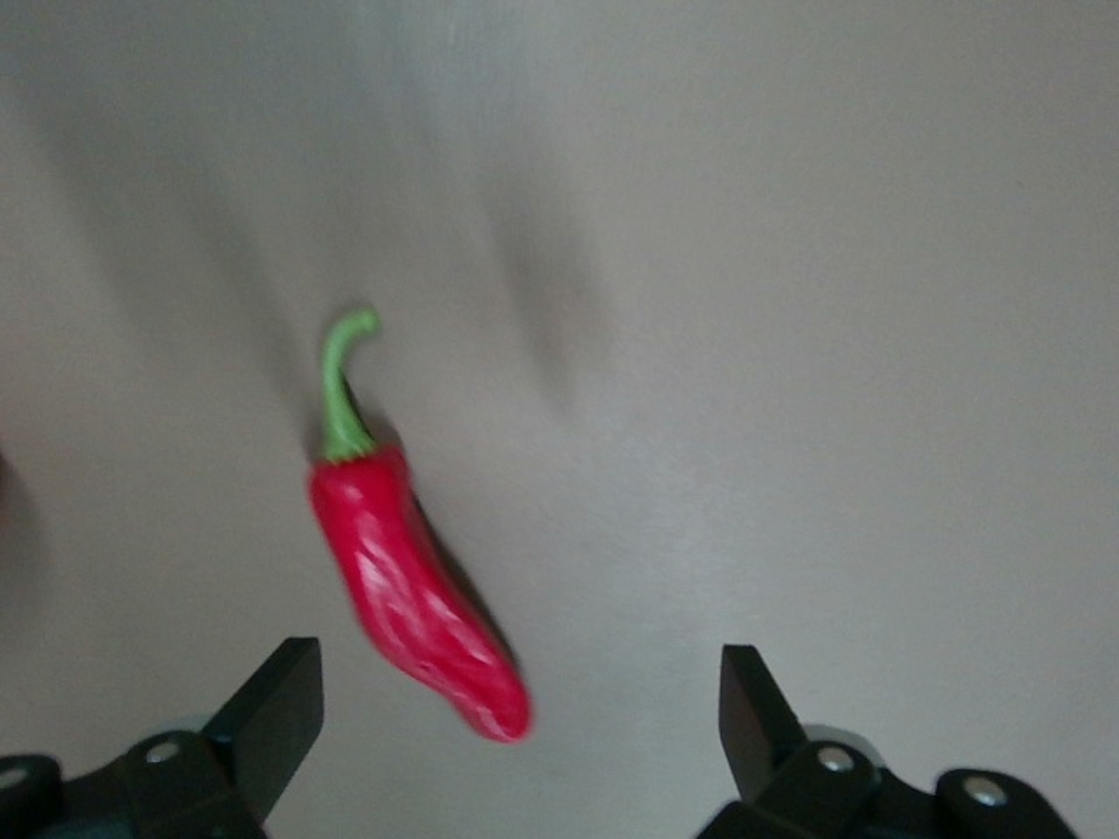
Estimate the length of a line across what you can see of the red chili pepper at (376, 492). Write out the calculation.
Physical size ≈ 14.4 cm
Endpoints: (323, 358), (470, 725)
Apparent size = √((470 - 323)² + (725 - 358)²) = 395 px
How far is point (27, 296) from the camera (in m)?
0.222
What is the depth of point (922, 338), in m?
0.257
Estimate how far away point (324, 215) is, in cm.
22.5
